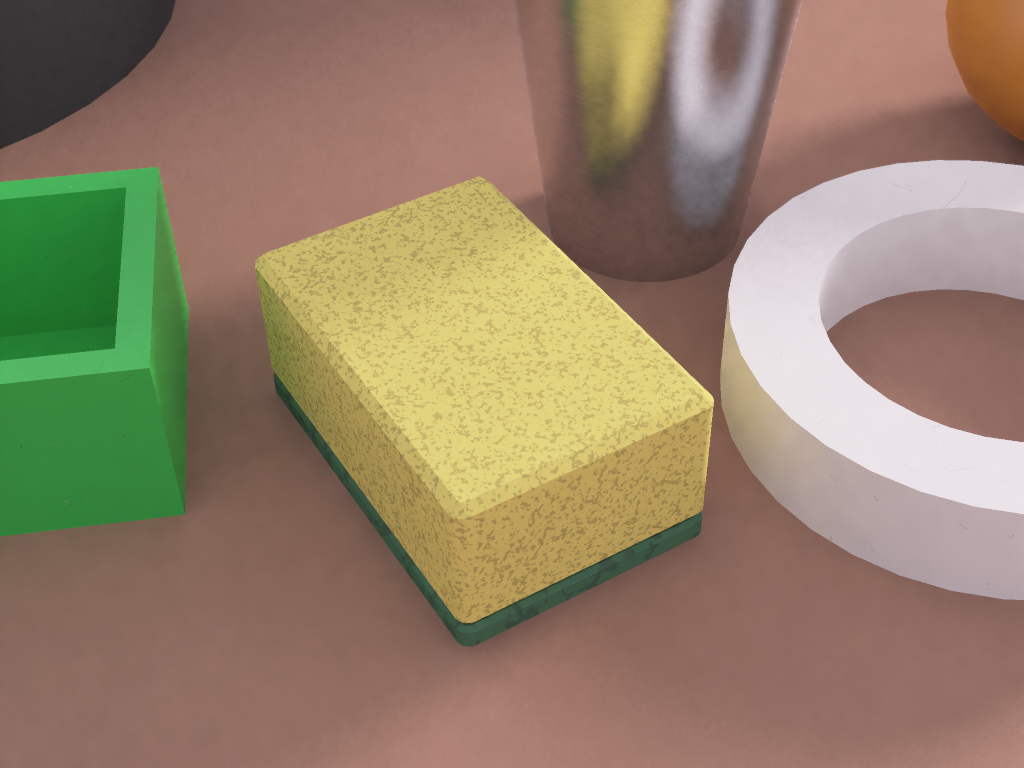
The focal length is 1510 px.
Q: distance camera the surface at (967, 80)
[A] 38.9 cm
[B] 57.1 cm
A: [A]
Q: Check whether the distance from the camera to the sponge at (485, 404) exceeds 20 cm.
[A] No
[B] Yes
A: [B]
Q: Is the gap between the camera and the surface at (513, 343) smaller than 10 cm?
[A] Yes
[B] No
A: [B]
